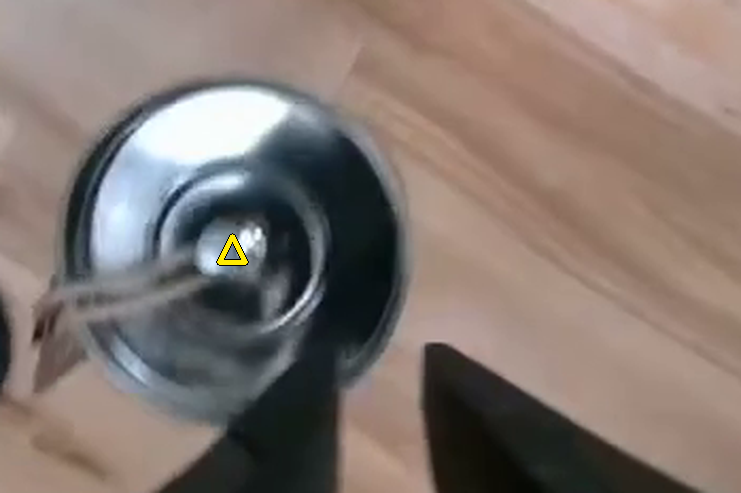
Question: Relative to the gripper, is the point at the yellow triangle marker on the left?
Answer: Yep

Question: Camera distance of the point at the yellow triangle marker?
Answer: Approximately 15.5 cm

